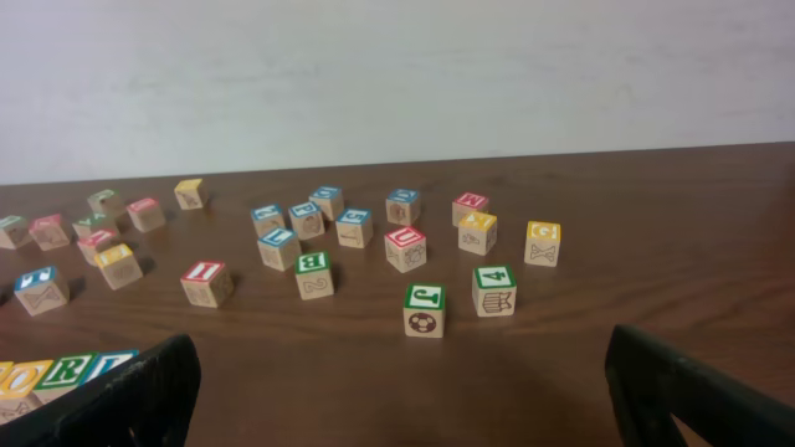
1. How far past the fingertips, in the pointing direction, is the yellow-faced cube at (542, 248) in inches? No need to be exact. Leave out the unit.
10
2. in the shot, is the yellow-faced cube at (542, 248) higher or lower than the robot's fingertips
Higher.
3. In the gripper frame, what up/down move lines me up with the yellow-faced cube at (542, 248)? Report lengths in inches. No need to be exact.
down: 4
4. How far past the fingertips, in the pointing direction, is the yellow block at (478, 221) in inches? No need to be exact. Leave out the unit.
12
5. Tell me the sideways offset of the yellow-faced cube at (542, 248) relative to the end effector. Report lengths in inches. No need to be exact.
right: 5
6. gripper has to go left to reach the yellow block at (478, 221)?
No.
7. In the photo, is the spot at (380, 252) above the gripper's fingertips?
Yes.
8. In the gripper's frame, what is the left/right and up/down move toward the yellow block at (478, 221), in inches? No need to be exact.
right: 3; down: 4
